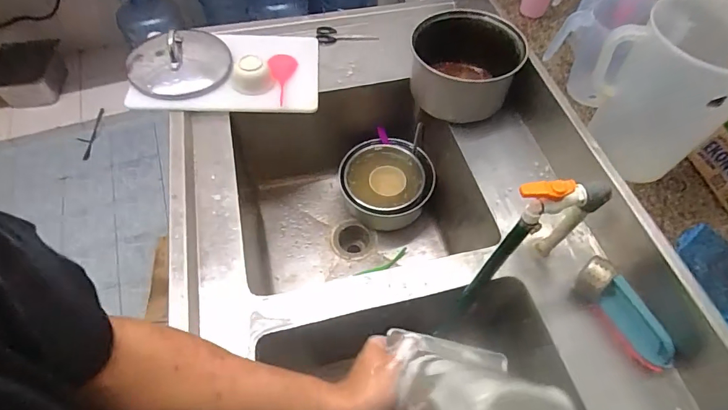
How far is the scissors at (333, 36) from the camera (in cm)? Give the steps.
Opposite edges: (315, 37), (378, 37)
True size across the view ≈ 15.8 cm
Size in pixels = 378 − 315 = 63 px
Focal length ≈ 420 px
Depth = focal length × true size / size in pixels = 420 × 15.8 / 63 = 105.3 cm
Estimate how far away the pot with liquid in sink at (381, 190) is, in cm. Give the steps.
Opposite edges: (338, 182), (436, 182)
True size across the view ≈ 25.6 cm
Size in pixels = 436 − 338 = 98 px
Depth = focal length × true size / size in pixels = 420 × 25.6 / 98 = 109.7 cm
